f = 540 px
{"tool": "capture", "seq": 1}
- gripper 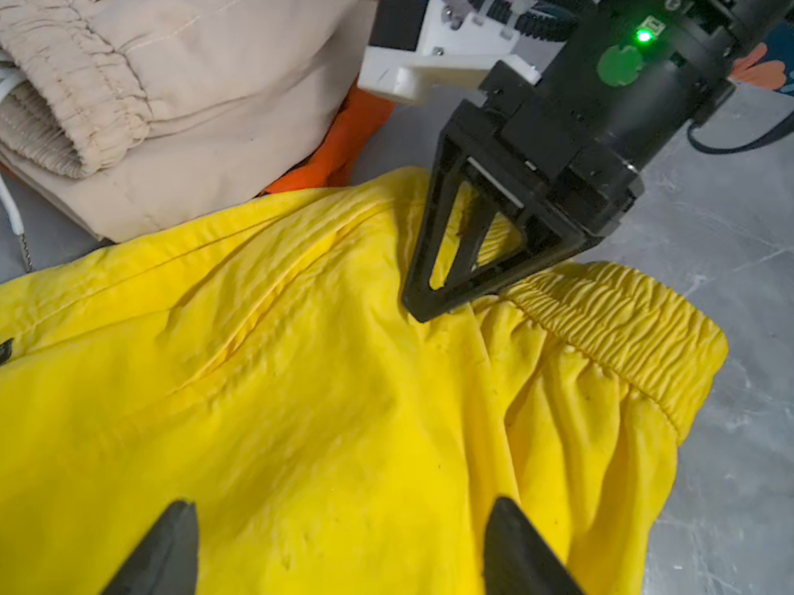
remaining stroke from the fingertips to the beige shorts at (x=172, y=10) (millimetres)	224
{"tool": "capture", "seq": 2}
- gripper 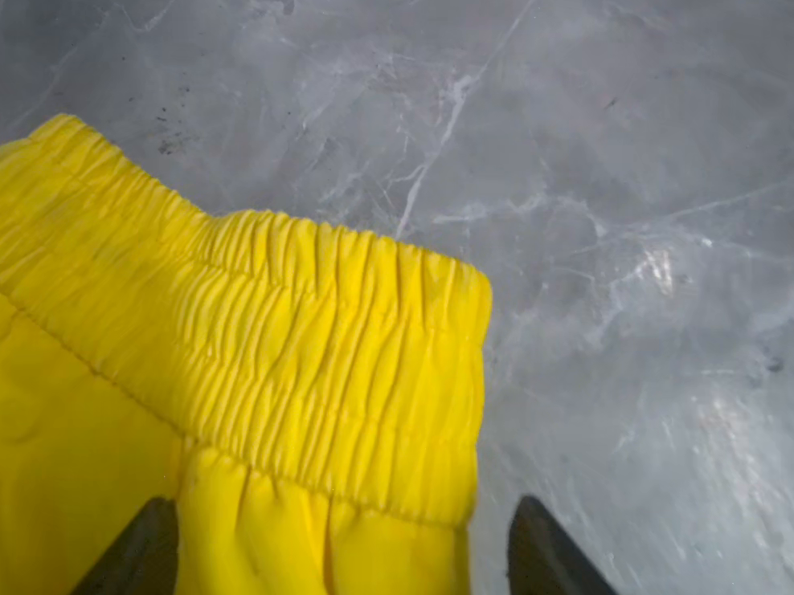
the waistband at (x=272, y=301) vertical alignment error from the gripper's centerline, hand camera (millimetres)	21 up
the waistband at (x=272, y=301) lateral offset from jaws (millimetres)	15 to the left
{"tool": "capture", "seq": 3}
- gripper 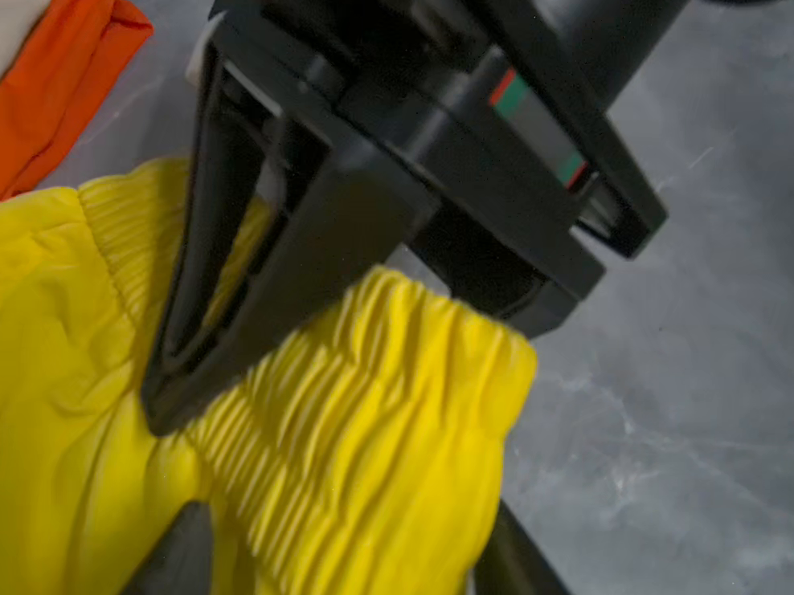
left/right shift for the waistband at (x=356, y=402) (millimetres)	3 to the right
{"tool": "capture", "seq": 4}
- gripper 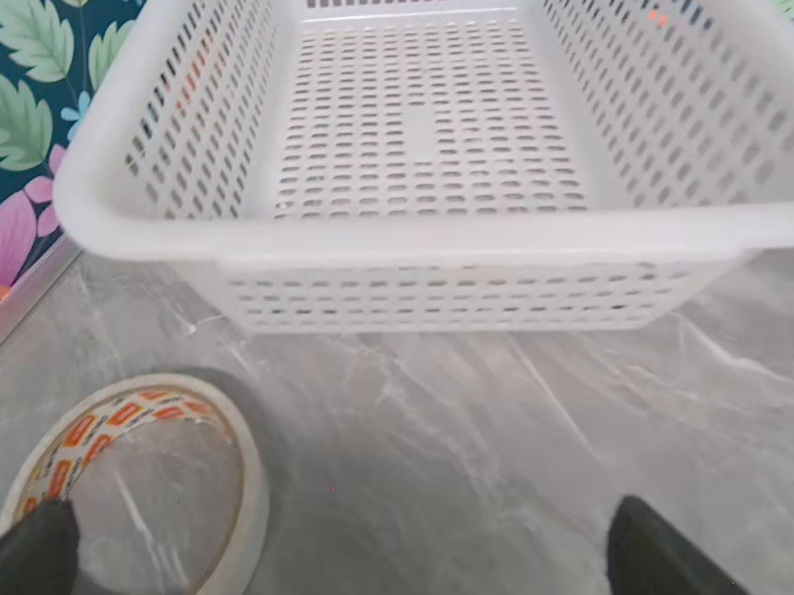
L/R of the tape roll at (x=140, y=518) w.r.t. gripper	left
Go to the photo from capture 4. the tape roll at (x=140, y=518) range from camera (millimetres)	206
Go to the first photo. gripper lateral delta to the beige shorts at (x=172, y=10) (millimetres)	82 to the left
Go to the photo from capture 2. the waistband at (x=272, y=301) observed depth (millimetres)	116
